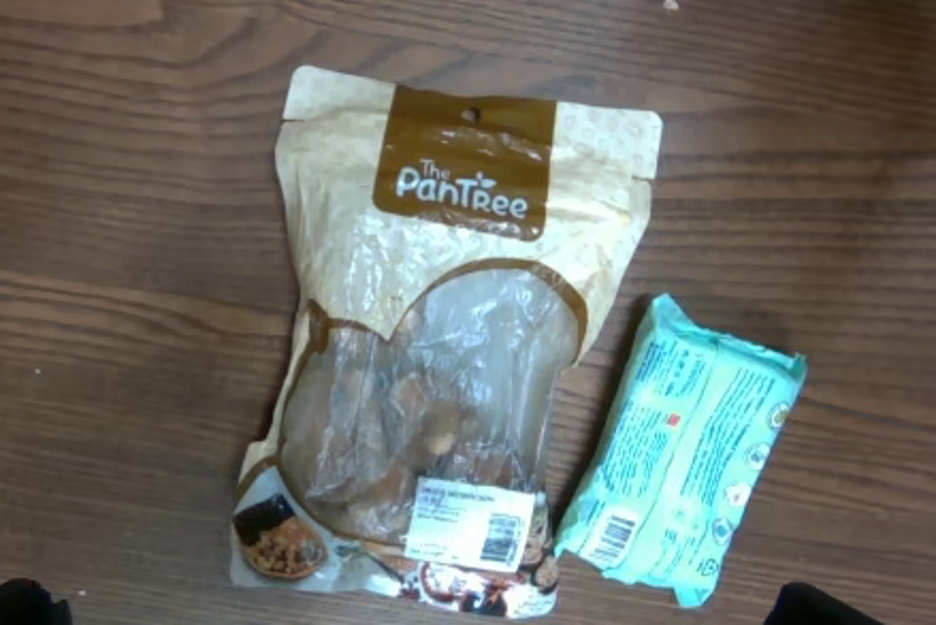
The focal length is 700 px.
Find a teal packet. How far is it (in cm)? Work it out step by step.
Pixel: (711, 387)
Opposite edges: (623, 581), (729, 335)
Size in pixels = √((729 - 623)² + (581 - 335)²) = 268 px
Real size ≈ 11.8 cm
Distance from the camera = focal length × real size / size in pixels = 700 × 11.8 / 268 = 30.8 cm
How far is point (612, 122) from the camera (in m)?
0.300
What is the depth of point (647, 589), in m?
0.334
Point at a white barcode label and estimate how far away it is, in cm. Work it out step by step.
Pixel: (468, 525)
Opposite edges: (412, 516), (526, 534)
Size in pixels = √((526 - 412)² + (534 - 516)²) = 115 px
Real size ≈ 4.9 cm
Distance from the camera = focal length × real size / size in pixels = 700 × 4.9 / 115 = 29.8 cm
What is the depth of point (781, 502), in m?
0.331
